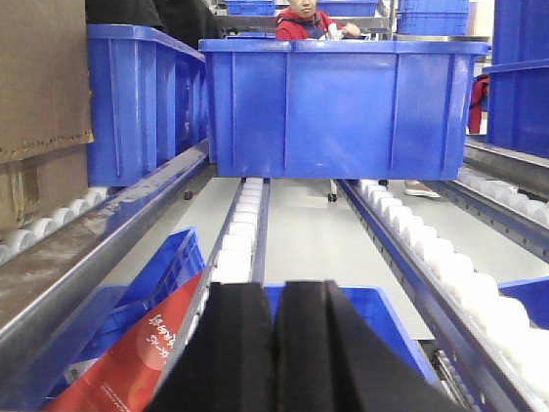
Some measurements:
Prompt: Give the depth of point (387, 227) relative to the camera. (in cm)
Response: 47.2

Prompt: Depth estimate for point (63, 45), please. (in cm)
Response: 44.0

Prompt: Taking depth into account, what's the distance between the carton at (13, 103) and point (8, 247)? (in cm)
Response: 11.0

